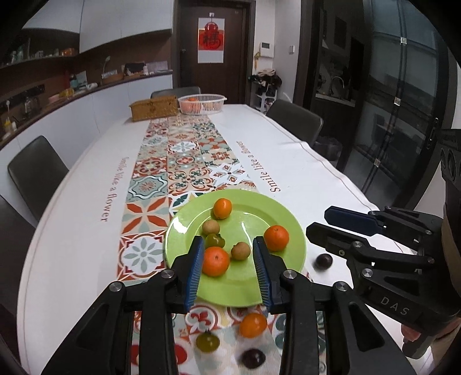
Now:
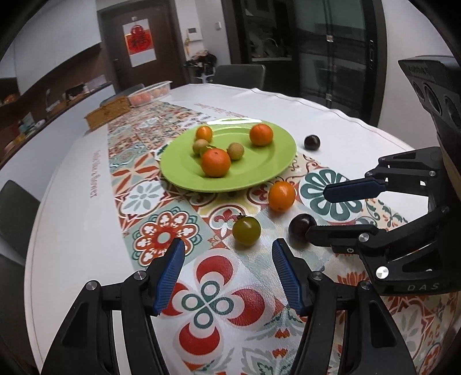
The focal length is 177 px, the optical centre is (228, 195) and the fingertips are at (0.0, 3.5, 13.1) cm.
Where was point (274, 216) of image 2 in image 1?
[239, 335]
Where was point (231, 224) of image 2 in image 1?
[202, 325]
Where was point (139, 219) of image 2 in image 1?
[133, 278]
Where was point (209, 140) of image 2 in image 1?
[225, 217]
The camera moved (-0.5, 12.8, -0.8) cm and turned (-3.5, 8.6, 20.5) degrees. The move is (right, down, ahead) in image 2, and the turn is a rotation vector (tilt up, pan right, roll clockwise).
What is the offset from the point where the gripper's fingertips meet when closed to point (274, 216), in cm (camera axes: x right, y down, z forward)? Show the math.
In image 1: (239, 335)
Lens distortion: too large to triangulate
Estimated depth ≈ 19.1 cm
Right of the camera = (x − centre x) × depth ÷ focal length = (274 − 228) × 19.1 ÷ 177 = 5.0 cm
Down from the camera = (y − centre y) × depth ÷ focal length = (216 − 195) × 19.1 ÷ 177 = 2.3 cm
From the fingertips = (right, down, depth) − fingertips = (5.0, 2.3, 19.1) − (0.0, 3.5, 13.1) = (5.0, -1.2, 6.0) cm
Between the fingers? no
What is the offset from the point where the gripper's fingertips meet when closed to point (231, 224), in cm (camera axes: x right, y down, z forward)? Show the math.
In image 1: (202, 325)
Lens distortion: too large to triangulate
Estimated depth ≈ 19.2 cm
Right of the camera = (x − centre x) × depth ÷ focal length = (231 − 228) × 19.2 ÷ 177 = 0.3 cm
Down from the camera = (y − centre y) × depth ÷ focal length = (224 − 195) × 19.2 ÷ 177 = 3.1 cm
From the fingertips = (right, down, depth) − fingertips = (0.3, 3.1, 19.2) − (0.0, 3.5, 13.1) = (0.3, -0.4, 6.1) cm
Between the fingers? no
